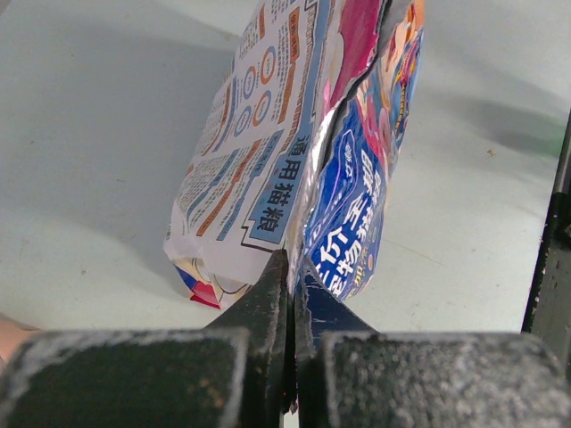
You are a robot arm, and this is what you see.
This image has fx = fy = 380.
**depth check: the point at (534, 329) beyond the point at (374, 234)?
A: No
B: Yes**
B

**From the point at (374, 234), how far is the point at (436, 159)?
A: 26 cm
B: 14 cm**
A

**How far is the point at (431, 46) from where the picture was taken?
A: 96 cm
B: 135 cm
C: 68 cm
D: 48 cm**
D

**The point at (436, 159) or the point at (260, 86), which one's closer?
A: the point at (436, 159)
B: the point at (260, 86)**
B

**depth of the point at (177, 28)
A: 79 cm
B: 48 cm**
B

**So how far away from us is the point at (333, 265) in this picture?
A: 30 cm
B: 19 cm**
B

